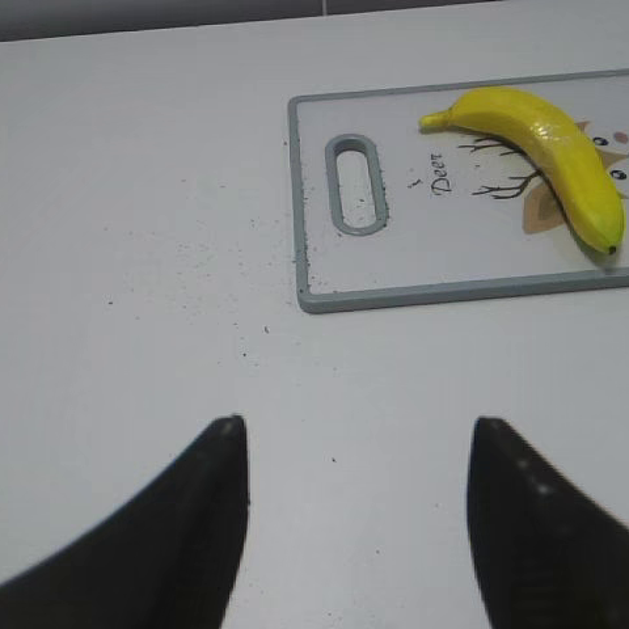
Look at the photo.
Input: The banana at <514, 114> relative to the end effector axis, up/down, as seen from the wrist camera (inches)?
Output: 1.2 inches up
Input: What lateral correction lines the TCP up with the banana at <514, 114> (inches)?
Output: 4.7 inches to the right
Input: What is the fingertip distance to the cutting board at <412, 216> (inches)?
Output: about 13.9 inches
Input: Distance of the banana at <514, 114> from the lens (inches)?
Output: about 18.8 inches
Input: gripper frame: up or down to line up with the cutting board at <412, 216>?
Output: down
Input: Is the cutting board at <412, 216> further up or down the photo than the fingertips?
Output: up
